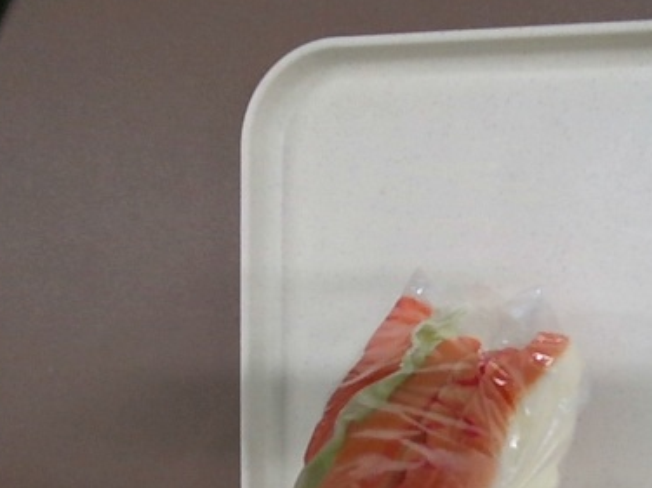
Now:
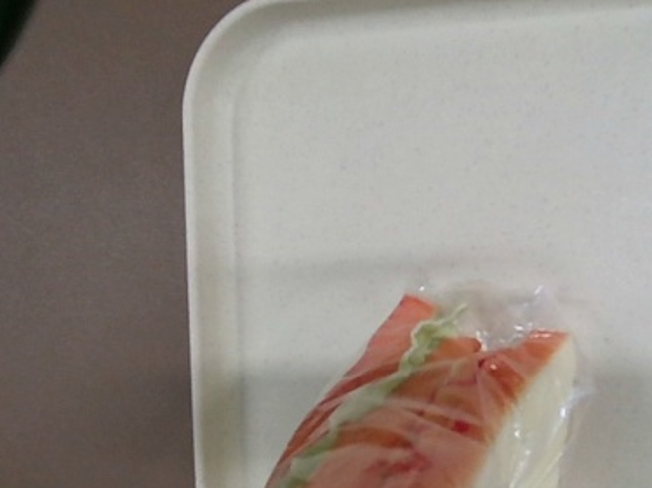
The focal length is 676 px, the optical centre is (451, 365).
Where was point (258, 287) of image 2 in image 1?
[301, 296]
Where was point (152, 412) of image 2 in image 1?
[198, 406]
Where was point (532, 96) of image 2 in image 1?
[553, 138]
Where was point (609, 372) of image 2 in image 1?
[613, 381]
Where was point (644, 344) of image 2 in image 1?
[644, 357]
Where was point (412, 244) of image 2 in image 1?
[442, 263]
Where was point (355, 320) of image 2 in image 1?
hidden
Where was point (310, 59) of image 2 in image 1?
[355, 97]
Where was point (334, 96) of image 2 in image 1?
[376, 130]
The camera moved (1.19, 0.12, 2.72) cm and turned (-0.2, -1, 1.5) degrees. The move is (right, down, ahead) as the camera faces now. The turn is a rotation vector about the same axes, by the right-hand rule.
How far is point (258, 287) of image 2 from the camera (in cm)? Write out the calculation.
Match in image 1: (301, 296)
Lens distortion: small
With the camera's turn undone = (301, 296) rotated by (0.2, 1, -1.5) degrees = (312, 298)
Shift in x = 312 − 258 = 54 px
Pixels from centre = 312 − 451 = -139 px
Depth = (focal length × move right − pixels from centre × move ahead) ÷ shift = (676 × 1.19 − (-139) × 2.72) ÷ 54 = (804.44 − (-378.08)) ÷ 54 = 1182.52 ÷ 54 = 21.9 cm
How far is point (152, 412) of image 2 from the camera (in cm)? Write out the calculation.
Match in image 1: (198, 406)
Lens distortion: small
With the camera's turn undone = (198, 406) rotated by (0.2, 1, -1.5) degrees = (213, 410)
Shift in x = 213 − 152 = 61 px
Pixels from centre = 213 − 451 = -238 px
Depth = (focal length × move right − pixels from centre × move ahead) ÷ shift = (676 × 1.19 − (-238) × 2.72) ÷ 61 = (804.44 − (-647.36)) ÷ 61 = 1451.8 ÷ 61 = 23.8 cm
